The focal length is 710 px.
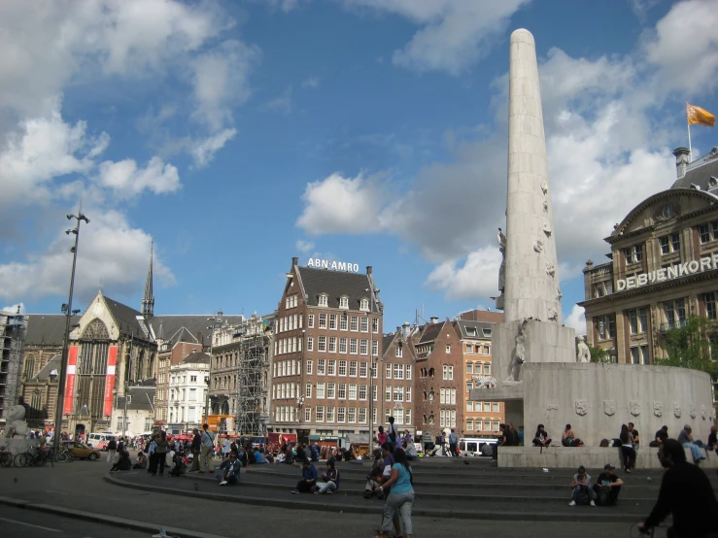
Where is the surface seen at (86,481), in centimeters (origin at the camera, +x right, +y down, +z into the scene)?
(-865, 675, 2272)

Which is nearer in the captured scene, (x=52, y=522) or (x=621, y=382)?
(x=52, y=522)

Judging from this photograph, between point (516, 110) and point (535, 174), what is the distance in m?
2.39

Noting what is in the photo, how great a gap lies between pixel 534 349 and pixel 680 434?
5302 mm

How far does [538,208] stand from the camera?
78.6ft

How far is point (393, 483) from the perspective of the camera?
9.87 metres

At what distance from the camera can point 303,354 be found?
67062 mm

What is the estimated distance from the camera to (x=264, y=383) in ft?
245

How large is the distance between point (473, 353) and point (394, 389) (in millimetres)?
10437

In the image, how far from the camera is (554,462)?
1819cm

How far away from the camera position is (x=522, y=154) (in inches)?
960

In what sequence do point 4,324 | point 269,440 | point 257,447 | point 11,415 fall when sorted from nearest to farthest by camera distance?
point 11,415 < point 257,447 < point 269,440 < point 4,324

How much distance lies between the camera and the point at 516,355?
22.2m

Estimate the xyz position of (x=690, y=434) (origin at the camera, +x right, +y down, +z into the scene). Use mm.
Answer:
(8438, 4219, 18203)

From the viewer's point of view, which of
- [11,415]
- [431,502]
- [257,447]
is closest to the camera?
[431,502]

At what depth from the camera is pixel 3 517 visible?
13.6 m

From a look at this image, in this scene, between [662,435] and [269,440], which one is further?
[269,440]

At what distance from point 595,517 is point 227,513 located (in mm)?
7015

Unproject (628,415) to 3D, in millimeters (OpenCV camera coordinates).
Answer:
(7549, 4101, 20047)

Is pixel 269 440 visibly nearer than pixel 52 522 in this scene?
No

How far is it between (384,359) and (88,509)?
57.3 metres

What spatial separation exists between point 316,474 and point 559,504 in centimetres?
600

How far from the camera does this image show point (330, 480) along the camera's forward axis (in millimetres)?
17250
